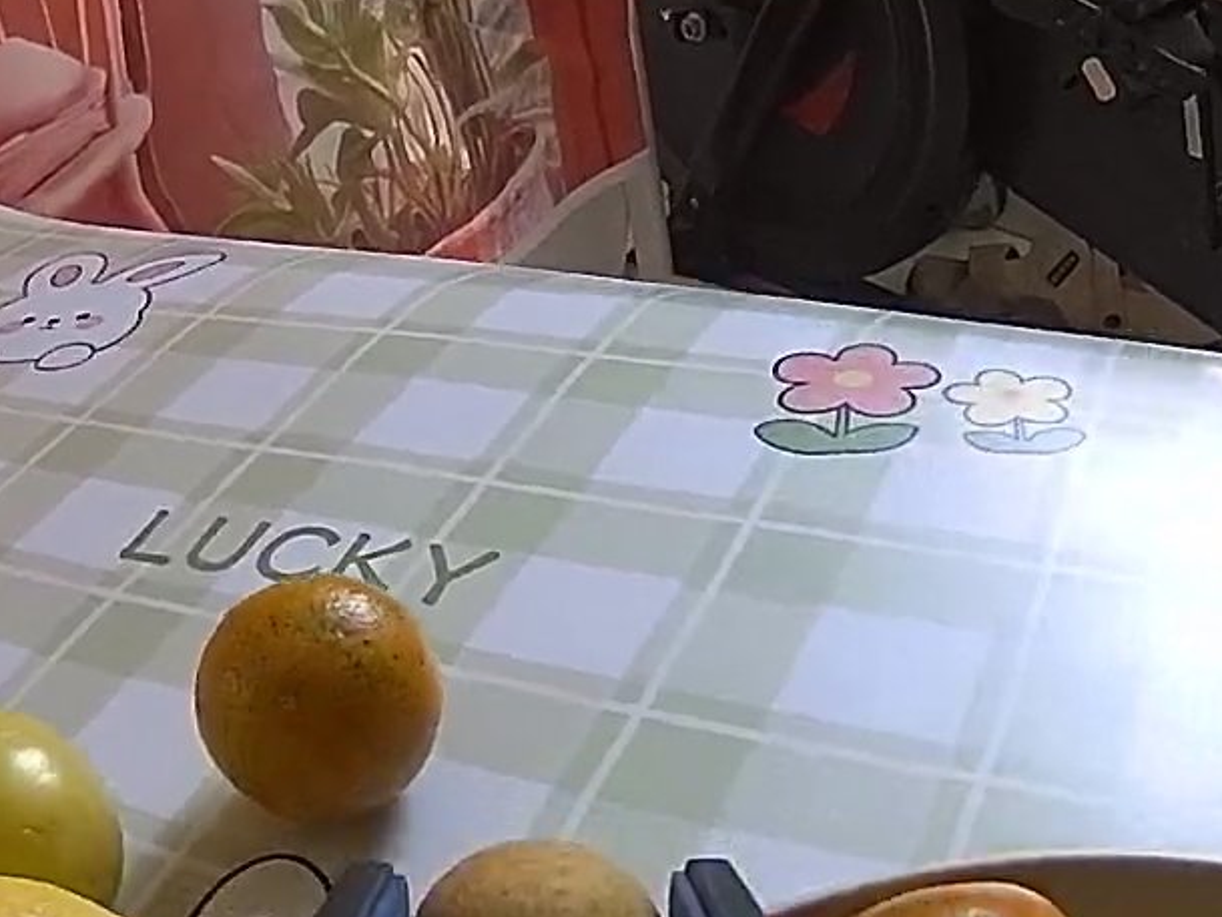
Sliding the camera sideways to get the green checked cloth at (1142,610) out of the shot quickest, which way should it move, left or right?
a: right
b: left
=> b
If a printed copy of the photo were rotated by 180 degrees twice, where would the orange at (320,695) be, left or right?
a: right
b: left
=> b
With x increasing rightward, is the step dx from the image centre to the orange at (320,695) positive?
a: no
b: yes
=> a
